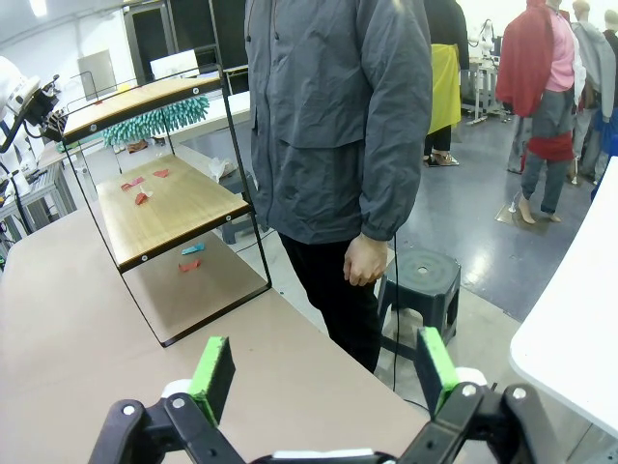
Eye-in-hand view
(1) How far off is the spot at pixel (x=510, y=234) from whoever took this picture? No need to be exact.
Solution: around 78 in
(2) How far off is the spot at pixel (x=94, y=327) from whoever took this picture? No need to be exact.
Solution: around 21 in
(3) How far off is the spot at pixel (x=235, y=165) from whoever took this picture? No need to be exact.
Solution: around 94 in
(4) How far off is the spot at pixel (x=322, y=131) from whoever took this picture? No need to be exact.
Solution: around 23 in
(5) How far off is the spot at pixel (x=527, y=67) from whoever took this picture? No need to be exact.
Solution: around 61 in
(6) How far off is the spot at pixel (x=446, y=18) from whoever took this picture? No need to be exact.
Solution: around 89 in
